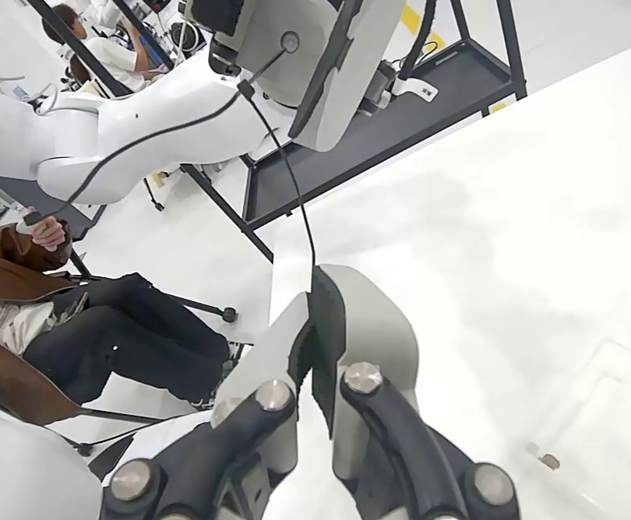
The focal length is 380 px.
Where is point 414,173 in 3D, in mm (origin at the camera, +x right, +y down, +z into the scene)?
(119, -101, 466)

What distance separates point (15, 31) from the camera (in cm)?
358.6

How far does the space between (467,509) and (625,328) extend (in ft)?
0.900

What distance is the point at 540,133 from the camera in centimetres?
40.1

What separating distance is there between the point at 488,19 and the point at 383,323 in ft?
6.603

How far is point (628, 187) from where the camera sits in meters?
0.316

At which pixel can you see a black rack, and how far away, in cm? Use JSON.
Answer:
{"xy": [398, 126], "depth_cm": 86.4}

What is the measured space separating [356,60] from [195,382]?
1.077 metres

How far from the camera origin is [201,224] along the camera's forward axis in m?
2.045

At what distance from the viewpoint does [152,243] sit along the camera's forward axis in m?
2.207

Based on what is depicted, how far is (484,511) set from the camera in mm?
63

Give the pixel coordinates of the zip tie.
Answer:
[298, 195]

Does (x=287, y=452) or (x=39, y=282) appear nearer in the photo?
(x=287, y=452)

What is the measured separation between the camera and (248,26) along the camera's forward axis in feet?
0.568

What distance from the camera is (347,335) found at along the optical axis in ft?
0.297

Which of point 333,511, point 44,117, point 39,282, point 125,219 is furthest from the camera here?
point 125,219

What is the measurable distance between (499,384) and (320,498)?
17.0cm

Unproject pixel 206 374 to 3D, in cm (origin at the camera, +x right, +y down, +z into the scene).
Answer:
(-32.2, 34.6, 110.0)

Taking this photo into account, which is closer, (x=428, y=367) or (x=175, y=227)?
(x=428, y=367)
